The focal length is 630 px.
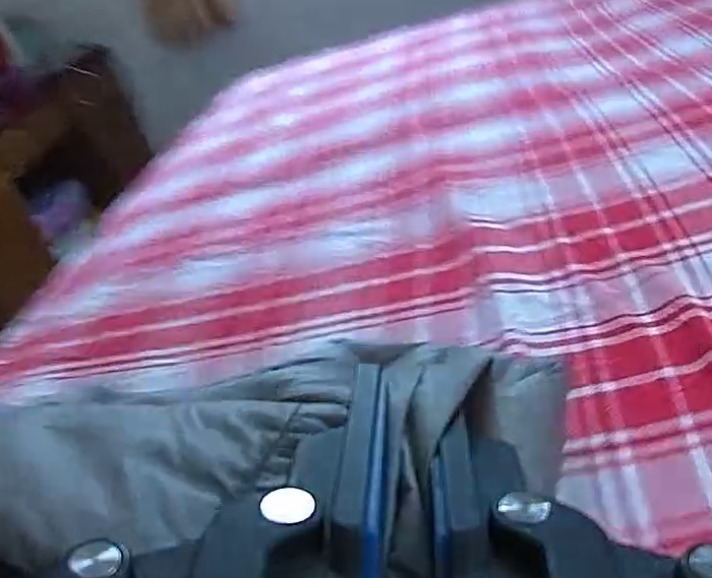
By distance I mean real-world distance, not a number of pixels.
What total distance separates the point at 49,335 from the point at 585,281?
1.971 feet

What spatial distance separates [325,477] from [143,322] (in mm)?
588

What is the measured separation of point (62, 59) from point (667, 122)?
2349 mm

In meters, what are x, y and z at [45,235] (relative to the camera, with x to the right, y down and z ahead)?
(-1.082, -0.164, 1.979)

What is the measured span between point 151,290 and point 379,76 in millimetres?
641

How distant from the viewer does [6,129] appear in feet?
5.953

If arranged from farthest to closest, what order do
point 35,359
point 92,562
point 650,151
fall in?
point 35,359 > point 650,151 > point 92,562

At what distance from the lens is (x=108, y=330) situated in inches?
25.64

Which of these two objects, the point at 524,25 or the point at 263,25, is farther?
the point at 263,25

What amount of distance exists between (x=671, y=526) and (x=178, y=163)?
102.9 cm

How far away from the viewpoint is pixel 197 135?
48.09 inches

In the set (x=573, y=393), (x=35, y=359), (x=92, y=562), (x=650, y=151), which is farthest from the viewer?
(x=35, y=359)

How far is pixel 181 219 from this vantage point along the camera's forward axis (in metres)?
0.843

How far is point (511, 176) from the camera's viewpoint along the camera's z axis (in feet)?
2.027

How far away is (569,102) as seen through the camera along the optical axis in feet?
2.360

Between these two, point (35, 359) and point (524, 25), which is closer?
point (35, 359)

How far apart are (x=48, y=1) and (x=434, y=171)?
2432mm

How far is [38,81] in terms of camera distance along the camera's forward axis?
197.2 centimetres

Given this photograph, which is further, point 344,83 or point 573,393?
point 344,83

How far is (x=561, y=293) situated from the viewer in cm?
44.6

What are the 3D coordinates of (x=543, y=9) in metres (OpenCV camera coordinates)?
(0.390, -0.581, 1.172)

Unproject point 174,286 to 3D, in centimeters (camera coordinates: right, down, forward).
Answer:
(-20.3, 0.0, 68.1)

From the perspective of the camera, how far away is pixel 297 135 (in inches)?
38.21
